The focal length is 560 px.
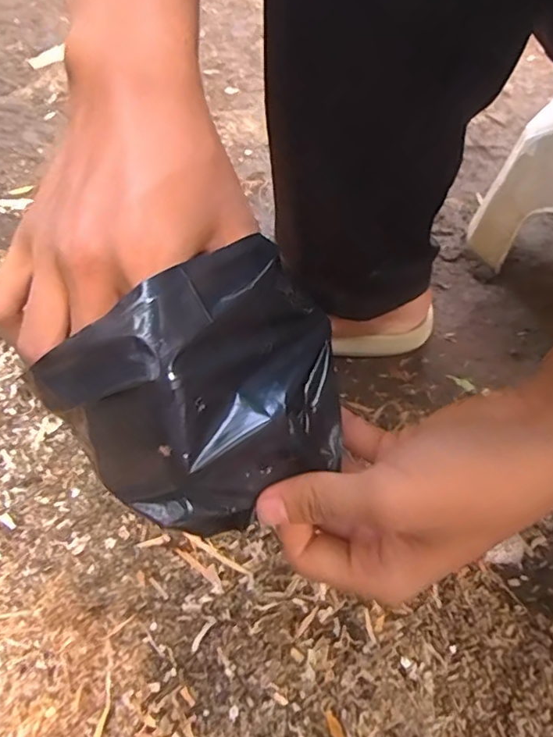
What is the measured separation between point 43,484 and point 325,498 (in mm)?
297

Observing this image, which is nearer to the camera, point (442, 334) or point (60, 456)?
point (60, 456)

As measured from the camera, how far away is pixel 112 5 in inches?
8.90

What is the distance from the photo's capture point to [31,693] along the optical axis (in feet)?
1.159

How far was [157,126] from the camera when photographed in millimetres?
222

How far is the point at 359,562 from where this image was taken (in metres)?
0.236

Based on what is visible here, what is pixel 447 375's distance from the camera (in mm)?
512

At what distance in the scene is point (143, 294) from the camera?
20.2 centimetres

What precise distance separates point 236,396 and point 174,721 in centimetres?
24.5

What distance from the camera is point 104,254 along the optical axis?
20.4 cm

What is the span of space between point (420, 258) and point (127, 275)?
0.891 feet

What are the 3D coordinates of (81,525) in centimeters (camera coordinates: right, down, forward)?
(-14.8, 11.9, 42.4)

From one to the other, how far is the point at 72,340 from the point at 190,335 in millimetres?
47

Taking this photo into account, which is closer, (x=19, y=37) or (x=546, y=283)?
(x=546, y=283)

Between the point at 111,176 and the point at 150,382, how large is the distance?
0.271ft

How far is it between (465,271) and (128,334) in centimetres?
46.1

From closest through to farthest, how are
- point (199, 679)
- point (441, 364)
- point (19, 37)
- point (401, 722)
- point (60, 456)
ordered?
point (401, 722)
point (199, 679)
point (60, 456)
point (441, 364)
point (19, 37)

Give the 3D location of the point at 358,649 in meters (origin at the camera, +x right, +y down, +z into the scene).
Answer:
(0.049, 0.169, 0.339)

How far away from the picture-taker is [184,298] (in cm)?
20.9

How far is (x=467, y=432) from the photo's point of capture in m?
0.219

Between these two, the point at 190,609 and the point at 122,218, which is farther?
the point at 190,609

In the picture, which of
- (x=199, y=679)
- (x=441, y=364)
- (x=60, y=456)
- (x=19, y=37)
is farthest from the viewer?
(x=19, y=37)

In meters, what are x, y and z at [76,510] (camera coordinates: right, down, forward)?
(-0.153, 0.109, 0.428)
